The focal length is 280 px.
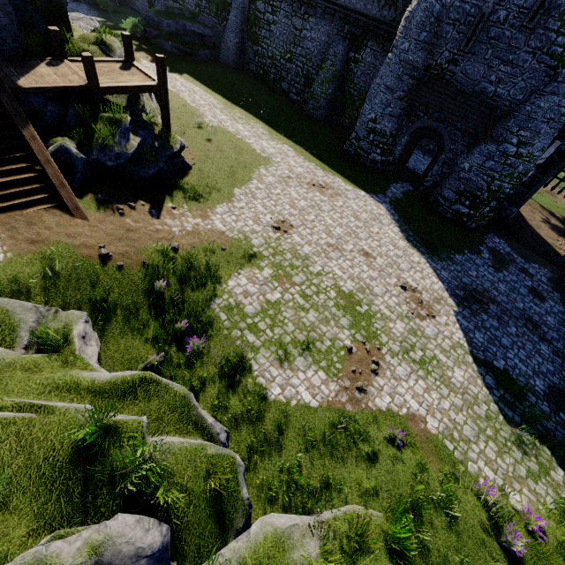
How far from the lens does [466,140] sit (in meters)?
18.5

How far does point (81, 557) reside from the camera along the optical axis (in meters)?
3.97

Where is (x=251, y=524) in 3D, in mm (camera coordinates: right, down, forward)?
(-733, 5670, 6609)

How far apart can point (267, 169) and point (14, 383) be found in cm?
1604

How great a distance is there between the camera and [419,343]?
11742 mm

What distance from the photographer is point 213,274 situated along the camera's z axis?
11711mm

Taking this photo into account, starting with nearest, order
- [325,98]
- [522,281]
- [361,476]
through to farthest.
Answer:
[361,476], [522,281], [325,98]

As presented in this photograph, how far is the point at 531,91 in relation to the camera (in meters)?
15.5

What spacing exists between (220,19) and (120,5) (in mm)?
18646

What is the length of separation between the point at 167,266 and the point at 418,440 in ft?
35.1

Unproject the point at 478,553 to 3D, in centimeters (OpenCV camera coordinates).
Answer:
(496, 686, 716)

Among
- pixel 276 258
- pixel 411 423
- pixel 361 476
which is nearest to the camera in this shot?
pixel 361 476

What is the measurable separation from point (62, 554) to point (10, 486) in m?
1.68

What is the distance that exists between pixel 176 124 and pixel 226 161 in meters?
5.17

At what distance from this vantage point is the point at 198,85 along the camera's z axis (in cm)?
2539

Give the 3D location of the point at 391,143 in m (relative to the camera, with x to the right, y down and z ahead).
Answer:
(8.28, -10.56, 21.45)

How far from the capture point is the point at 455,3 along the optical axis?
16.1m

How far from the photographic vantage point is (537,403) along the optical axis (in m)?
11.1

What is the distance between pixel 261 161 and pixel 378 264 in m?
10.4

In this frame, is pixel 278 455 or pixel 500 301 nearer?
pixel 278 455

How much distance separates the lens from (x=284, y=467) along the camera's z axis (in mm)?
7867

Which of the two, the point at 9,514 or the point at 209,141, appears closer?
the point at 9,514

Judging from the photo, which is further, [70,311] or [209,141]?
[209,141]
